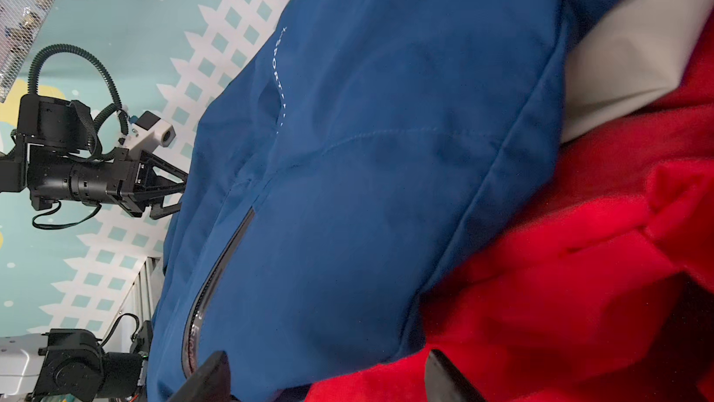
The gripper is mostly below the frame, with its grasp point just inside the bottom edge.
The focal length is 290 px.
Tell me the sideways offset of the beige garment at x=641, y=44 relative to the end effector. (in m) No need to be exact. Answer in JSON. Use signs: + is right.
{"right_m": 0.11}
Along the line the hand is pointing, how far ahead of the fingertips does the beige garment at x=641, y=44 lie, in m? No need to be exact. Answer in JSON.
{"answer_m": 0.06}
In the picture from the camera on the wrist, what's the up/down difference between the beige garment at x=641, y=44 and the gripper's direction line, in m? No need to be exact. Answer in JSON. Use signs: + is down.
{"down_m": -0.09}
